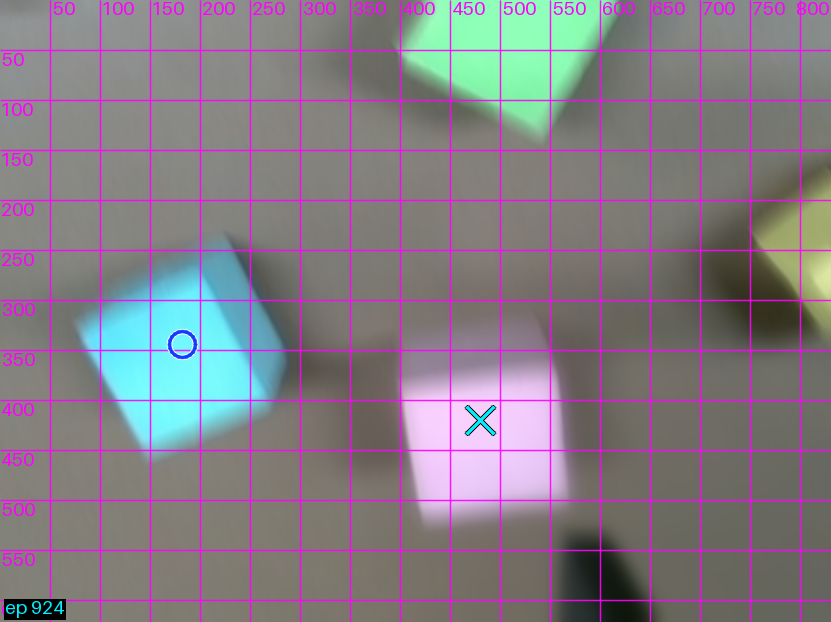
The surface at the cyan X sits 24.4 cm from the gripper's fingertips.
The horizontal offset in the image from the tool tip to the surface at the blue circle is 5.3 cm left.
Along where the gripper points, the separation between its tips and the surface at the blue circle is 23.3 cm.
